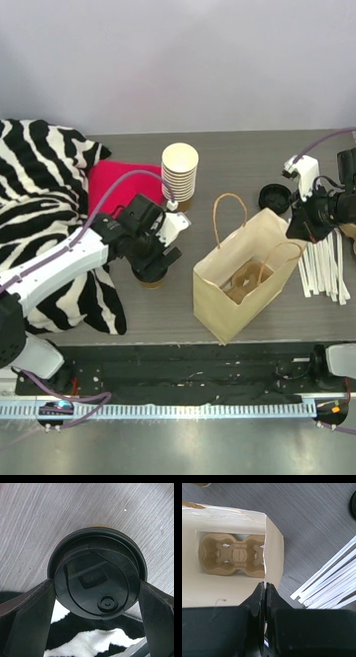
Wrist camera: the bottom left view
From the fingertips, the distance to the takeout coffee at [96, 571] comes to 0.6 inches.
